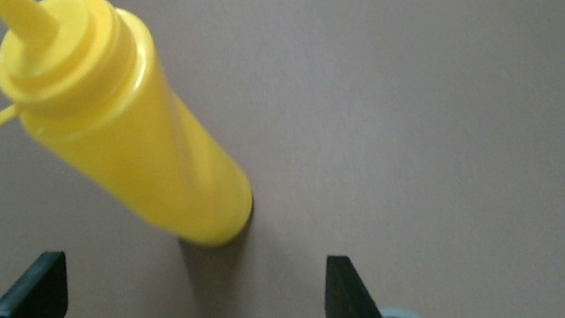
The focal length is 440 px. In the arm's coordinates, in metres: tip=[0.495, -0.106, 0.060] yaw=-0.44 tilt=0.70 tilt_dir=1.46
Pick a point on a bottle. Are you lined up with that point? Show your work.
Bottle: at (80, 73)
Spot straight below the gripper: (240, 288)
Offset right in the picture ≈ -0.002 m
Offset up in the picture ≈ 0.029 m
Picture right, in the arm's axes = (cos(yaw), sin(yaw)) = (cos(-0.44), sin(-0.44)) = (0.905, -0.426)
Picture up, in the arm's axes = (-sin(yaw), cos(yaw)) = (0.426, 0.905)
Move = offset right · picture right + offset up · picture up = -0.002 · (0.905, -0.426) + 0.029 · (0.426, 0.905) = (0.011, 0.027) m
Target = tip + move = (0.495, -0.106) + (0.011, 0.027) = (0.506, -0.079) m
Distance to move = √(0.011² + 0.027²) = 0.029 m
Lined up (within 0.02 m)? 0.029 ≥ 0.02, so no
